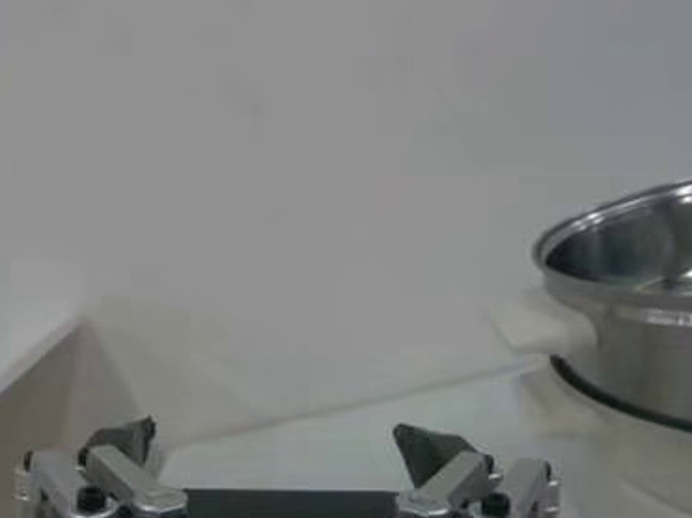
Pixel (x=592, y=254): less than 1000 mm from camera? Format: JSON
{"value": true}
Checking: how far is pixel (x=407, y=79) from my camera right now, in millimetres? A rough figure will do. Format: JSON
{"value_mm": 702}
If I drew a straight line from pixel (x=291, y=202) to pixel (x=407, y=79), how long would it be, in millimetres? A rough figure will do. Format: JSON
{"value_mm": 186}
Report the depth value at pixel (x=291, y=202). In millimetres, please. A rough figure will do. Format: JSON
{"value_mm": 724}
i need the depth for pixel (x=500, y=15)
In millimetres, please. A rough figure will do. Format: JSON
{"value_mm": 692}
